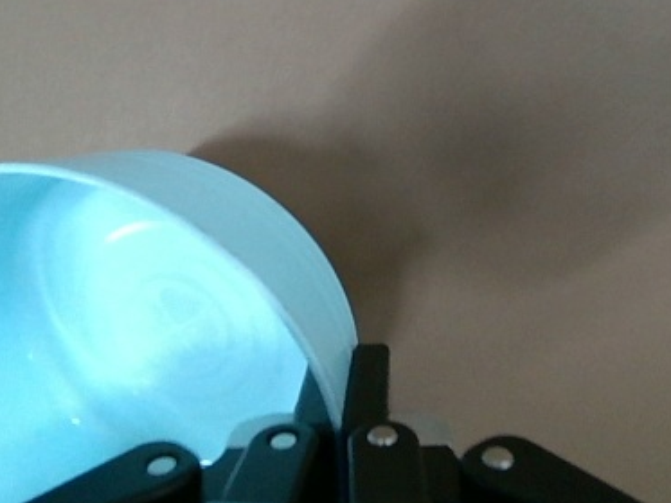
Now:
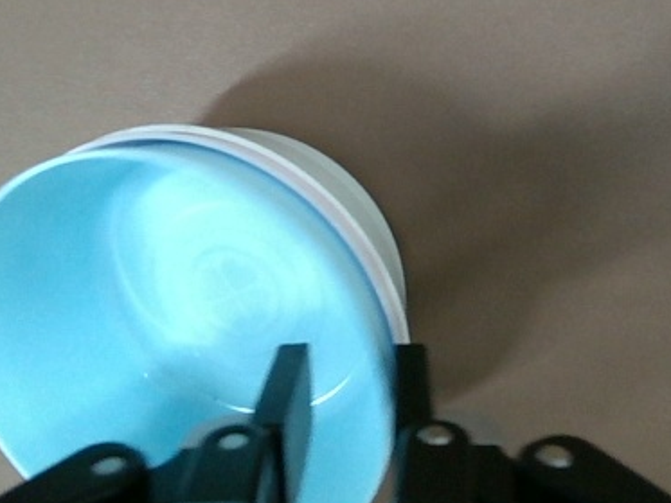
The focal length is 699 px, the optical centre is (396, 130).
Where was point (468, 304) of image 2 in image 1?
[361, 307]
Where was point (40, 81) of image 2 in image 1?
[47, 143]
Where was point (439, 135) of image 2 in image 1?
[340, 188]
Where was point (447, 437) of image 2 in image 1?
on the gripper
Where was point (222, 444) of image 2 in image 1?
on the gripper
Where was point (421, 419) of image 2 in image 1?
on the gripper
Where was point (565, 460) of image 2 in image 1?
on the gripper
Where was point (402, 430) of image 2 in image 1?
on the gripper
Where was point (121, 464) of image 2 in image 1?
on the gripper
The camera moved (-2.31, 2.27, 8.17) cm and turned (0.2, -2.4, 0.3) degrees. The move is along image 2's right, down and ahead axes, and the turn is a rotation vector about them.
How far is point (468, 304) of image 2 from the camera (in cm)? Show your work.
Same point in image 1: (361, 307)
Lens distortion: small
Corrected for the turn = (361, 307) rotated by (-0.2, 2.4, -0.3) degrees = (391, 309)
Parallax in x = 391 − 468 = -77 px
Pixels from centre = 391 − 396 = -5 px
Depth = (focal length × move right − pixels from centre × move ahead) ÷ parallax = (699 × (-2.31) − (-5) × 8.17) ÷ (-77) = (-1614.69 − (-40.85)) ÷ (-77) = -1573.84 ÷ (-77) = 20.4 cm
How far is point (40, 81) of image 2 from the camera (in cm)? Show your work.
Same point in image 1: (47, 143)
Lens distortion: small
Corrected for the turn = (47, 143) rotated by (-0.2, 2.4, -0.3) degrees = (83, 147)
Parallax in y = 147 − 81 = 66 px
Pixels from centre = 147 − 130 = 17 px
Depth = (focal length × move down − pixels from centre × move ahead) ÷ parallax = (699 × 2.27 − 17 × 8.17) ÷ 66 = (1586.73 − 138.89) ÷ 66 = 1447.84 ÷ 66 = 21.9 cm
